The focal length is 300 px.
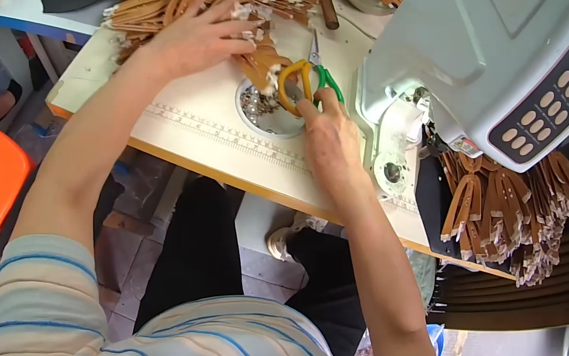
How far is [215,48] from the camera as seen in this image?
1.114 feet

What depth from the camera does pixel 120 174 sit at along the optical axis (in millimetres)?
989

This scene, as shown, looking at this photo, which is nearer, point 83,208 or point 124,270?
point 83,208

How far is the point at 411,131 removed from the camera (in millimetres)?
422

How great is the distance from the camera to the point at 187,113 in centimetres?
35.5

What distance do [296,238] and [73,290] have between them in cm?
82.0

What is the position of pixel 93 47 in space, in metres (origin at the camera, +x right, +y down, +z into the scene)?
(-0.275, -0.194, 0.338)

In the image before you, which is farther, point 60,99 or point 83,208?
point 60,99

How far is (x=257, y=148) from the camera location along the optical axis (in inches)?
14.53

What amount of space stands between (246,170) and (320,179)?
3.62 inches

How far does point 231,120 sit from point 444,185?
355 millimetres

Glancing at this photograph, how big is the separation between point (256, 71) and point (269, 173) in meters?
0.14

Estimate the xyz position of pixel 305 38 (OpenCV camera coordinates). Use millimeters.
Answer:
(44, -229, 458)

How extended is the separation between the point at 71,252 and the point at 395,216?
0.39 metres

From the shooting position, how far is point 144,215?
3.121 ft

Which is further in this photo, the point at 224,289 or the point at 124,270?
the point at 124,270

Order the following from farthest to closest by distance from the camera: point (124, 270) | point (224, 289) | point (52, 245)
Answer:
point (124, 270)
point (224, 289)
point (52, 245)

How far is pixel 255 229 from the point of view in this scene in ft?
3.39

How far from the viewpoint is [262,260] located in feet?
3.52

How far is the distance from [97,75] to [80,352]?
355 millimetres

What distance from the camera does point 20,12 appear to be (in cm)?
32.0

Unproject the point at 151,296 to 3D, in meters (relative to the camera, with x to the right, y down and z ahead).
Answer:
(-0.230, 0.226, 0.473)

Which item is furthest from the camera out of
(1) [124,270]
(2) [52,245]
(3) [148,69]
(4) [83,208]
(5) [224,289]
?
(1) [124,270]
